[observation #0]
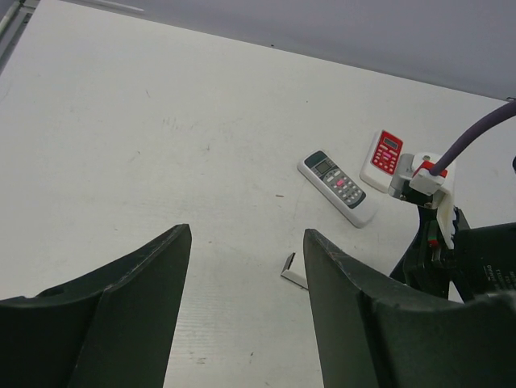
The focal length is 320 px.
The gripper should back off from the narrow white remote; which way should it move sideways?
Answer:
left
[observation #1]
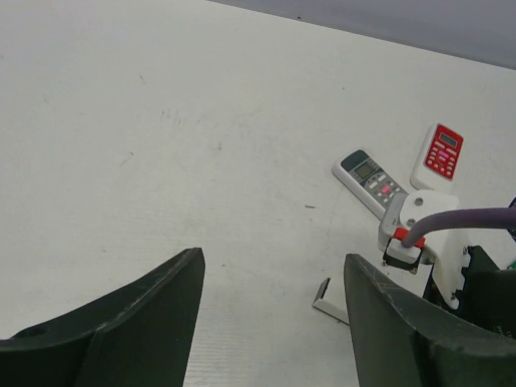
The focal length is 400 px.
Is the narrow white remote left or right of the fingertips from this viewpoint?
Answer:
right
